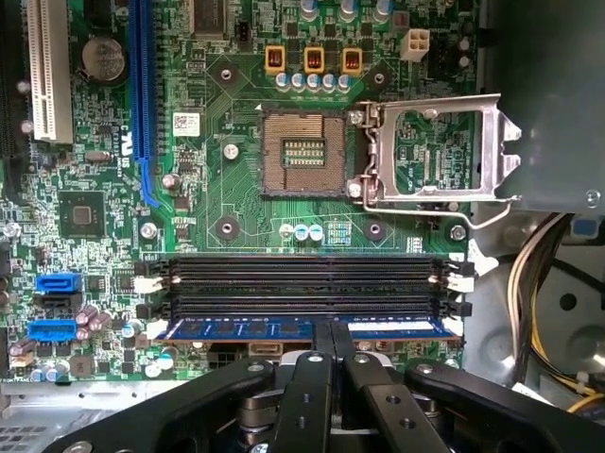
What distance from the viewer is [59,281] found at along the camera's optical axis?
0.18m

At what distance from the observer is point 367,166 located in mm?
186

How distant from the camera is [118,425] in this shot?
81mm

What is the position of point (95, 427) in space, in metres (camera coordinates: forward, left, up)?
(0.080, 0.045, -0.043)

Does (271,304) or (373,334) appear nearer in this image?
(373,334)

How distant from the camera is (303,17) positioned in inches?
7.07

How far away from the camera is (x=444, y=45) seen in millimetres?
182

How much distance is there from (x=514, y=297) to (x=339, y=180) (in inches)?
4.54

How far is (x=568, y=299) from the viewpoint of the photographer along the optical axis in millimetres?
209

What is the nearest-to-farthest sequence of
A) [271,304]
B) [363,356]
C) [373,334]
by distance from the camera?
[363,356]
[373,334]
[271,304]

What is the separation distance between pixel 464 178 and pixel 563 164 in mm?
54

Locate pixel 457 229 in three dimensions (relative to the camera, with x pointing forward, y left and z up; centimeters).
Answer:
(19.1, -7.9, 0.1)

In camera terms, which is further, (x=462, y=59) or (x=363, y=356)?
(x=462, y=59)

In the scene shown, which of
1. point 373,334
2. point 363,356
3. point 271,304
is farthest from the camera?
point 271,304

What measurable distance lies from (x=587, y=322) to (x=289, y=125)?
0.20 meters

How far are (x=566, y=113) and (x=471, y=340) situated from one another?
128 mm

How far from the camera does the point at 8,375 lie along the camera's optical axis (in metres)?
0.19

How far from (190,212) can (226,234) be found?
2.1cm

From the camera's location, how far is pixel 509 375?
207mm

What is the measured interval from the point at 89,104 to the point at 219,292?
0.366 feet

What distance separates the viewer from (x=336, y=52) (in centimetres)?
18.2

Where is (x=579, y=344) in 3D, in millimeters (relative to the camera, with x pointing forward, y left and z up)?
(213, -159, -66)
